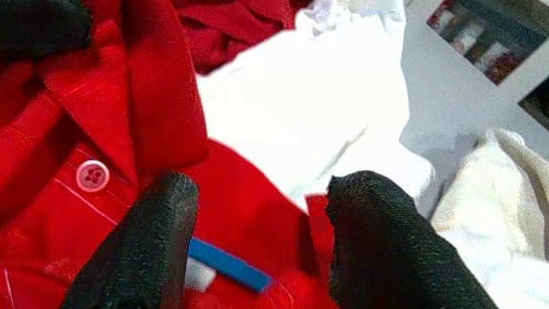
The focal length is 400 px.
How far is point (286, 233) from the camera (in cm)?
17.4
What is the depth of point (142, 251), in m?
0.069
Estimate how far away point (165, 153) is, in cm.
16.7
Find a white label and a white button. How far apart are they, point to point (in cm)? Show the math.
White label: pixel (200, 275), depth ≈ 13.5 cm
White button: pixel (92, 174), depth ≈ 14.5 cm
Offset across the image ≈ 5.2 cm
Depth offset = 14.5 - 13.5 = 1.0 cm
Distance = sqrt(offset across the image^2 + depth offset^2) = sqrt(5.2^2 + 1.0^2) = 5.3 cm
